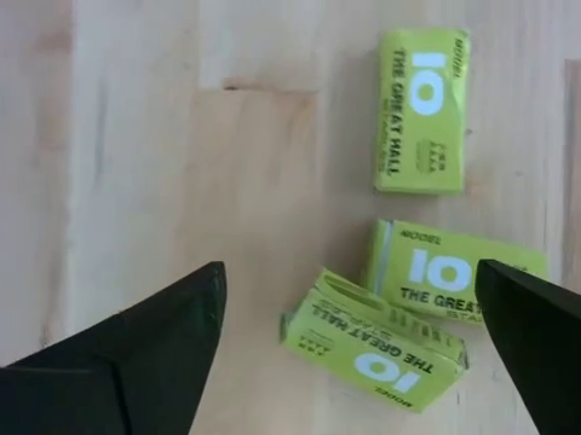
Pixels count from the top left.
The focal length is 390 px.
Query: The surface at [393, 232] or the surface at [188, 360], farther from camera?
Result: the surface at [393, 232]
Query: Okay, the surface at [12, 63] versus the surface at [339, 295]: which one's closer to the camera?
Result: the surface at [339, 295]
Query: camera to the surface at [521, 331] distance pls
Result: about 8.9cm
Query: Using depth, how far is the surface at [12, 63] from the surface at [188, 360]?
Result: about 13.7cm
Query: How far back from the lens is the surface at [42, 65]?
Result: about 15.2cm
Query: Please compute the straight-line distance between the surface at [339, 295] and the surface at [393, 232].
Result: about 2.8cm
